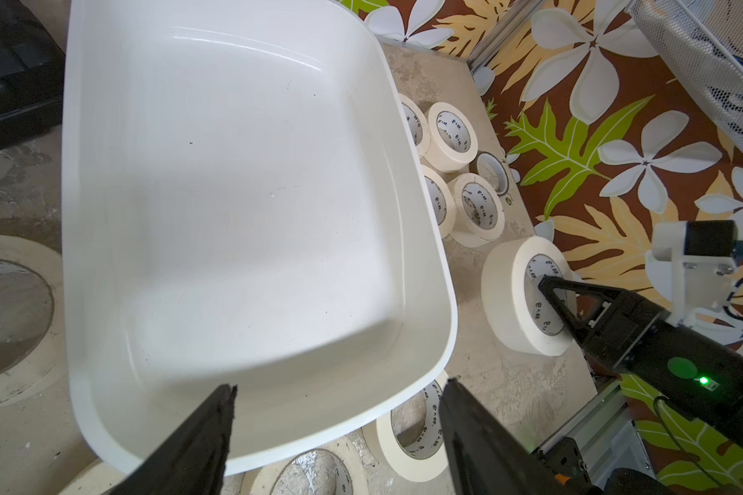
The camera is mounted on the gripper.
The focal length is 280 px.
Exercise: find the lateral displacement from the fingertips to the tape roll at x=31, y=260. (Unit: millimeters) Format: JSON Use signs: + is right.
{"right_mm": -237}
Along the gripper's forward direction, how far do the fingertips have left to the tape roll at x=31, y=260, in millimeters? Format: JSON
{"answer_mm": 120}
